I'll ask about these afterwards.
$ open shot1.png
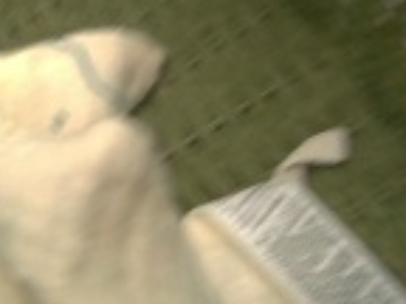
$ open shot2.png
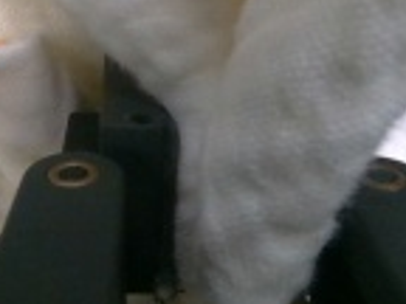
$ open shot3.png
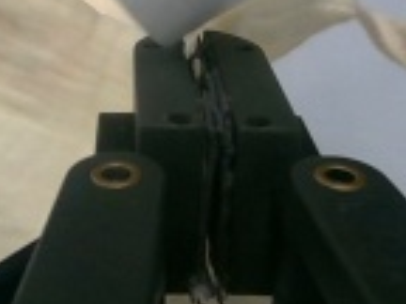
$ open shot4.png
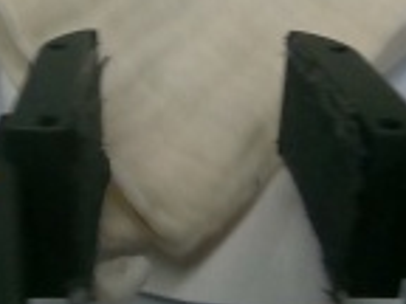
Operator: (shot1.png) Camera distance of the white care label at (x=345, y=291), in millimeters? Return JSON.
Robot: {"value_mm": 194}
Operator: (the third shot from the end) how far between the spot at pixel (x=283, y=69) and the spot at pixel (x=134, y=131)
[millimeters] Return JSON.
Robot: {"value_mm": 27}
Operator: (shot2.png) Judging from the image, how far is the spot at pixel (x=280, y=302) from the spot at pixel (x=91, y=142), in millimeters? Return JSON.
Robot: {"value_mm": 38}
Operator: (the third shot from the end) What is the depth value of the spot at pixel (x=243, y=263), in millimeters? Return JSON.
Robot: {"value_mm": 79}
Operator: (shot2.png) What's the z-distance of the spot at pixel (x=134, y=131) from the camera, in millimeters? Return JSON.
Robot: {"value_mm": 86}
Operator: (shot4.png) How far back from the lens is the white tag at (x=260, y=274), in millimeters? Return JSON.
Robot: {"value_mm": 109}
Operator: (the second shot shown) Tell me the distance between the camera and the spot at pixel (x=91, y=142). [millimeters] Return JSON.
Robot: {"value_mm": 96}
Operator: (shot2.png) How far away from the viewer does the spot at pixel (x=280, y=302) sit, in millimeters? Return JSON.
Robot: {"value_mm": 81}
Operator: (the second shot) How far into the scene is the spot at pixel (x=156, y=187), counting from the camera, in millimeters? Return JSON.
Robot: {"value_mm": 88}
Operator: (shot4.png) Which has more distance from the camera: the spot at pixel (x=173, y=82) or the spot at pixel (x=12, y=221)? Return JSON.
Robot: {"value": "spot at pixel (x=173, y=82)"}
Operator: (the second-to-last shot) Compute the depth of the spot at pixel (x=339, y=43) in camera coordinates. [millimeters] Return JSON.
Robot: {"value_mm": 242}
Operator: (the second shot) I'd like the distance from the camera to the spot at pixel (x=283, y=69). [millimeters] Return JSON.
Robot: {"value_mm": 68}
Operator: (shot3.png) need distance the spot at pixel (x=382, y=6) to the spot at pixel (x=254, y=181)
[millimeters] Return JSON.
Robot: {"value_mm": 188}
